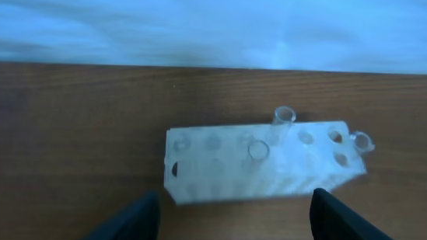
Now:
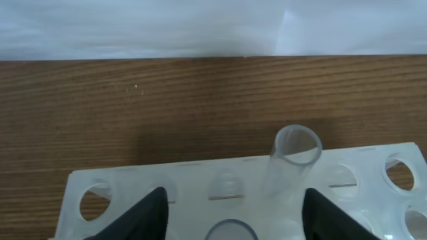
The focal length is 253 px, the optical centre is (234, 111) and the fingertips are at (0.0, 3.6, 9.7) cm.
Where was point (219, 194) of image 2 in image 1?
[243, 144]
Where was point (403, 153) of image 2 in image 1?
[338, 127]
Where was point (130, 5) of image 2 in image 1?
[177, 32]
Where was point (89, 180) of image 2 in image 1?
[178, 134]
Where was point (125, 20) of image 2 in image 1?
[171, 42]
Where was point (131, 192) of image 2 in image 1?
[198, 141]
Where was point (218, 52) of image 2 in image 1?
[231, 65]
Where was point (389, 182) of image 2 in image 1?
[329, 139]
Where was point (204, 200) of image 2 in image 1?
[236, 146]
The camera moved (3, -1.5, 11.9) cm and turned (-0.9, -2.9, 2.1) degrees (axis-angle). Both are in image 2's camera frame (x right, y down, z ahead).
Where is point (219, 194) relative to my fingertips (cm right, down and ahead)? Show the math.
Match in image 1: (243, 144)
Lens distortion: small
With the camera's turn undone = (243, 144) rotated by (0.9, 2.9, -2.1) degrees = (257, 139)
Parallax in y = 139 - 194 = -55 px
Pixels from centre = 139 - 111 = 28 px
Depth = (focal length × move down - pixels from centre × move ahead) / parallax = (253 × (-1.5) - 28 × 11.9) / (-55) = (-379.5 - 333.2) / (-55) = -712.7 / (-55) = 13.0 cm
Right of the camera = (x - centre x) × depth / focal length = (219 - 234) × 13.0 / 253 = -0.8 cm
Down from the camera = (y - centre y) × depth / focal length = (194 - 111) × 13.0 / 253 = 4.3 cm
Offset = (right, down, depth) - fingertips = (-0.8, 4.3, 13.0) - (0.0, 3.6, 9.7) = (-0.8, 0.7, 3.3) cm
Between the fingers? no
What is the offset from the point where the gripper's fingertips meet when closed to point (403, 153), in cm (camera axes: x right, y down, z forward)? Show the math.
Match in image 1: (338, 127)
Lens distortion: small
With the camera's turn undone = (338, 127) rotated by (0.9, 2.9, -2.1) degrees = (354, 119)
Parallax in x = 354 - 403 = -49 px
Pixels from centre = 354 - 234 = 120 px
Depth = (focal length × move right - pixels from centre × move ahead) / parallax = (253 × 3 - 120 × 11.9) / (-49) = (759 - 1428) / (-49) = -669 / (-49) = 13.7 cm
Right of the camera ≈ 9.3 cm
Down from the camera ≈ 2.3 cm
Offset = (right, down, depth) - fingertips = (9.3, 2.3, 13.7) - (0.0, 3.6, 9.7) = (9.3, -1.3, 4.0) cm
Between the fingers? no
